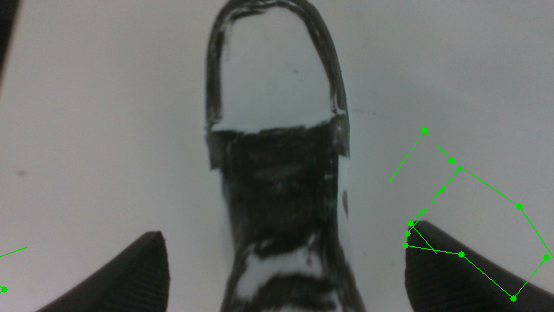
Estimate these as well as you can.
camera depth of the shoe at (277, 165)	12.9 centimeters
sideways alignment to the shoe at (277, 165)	left: 0.4 centimeters
